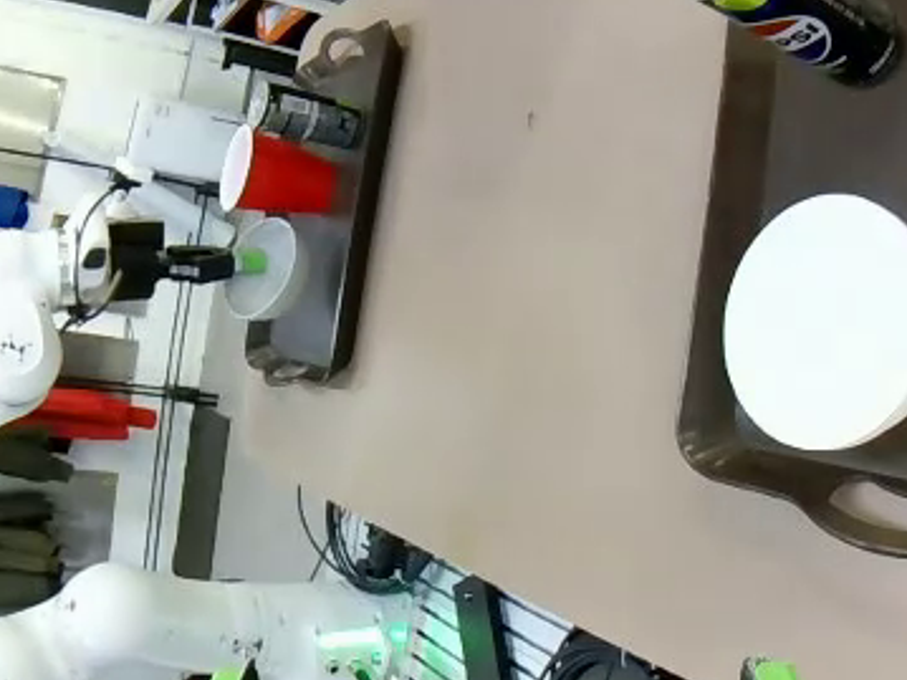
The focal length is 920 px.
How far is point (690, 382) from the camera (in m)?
0.495
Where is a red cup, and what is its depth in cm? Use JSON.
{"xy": [274, 175], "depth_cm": 95.7}
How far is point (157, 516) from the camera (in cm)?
436.0
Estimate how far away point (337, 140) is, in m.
0.939
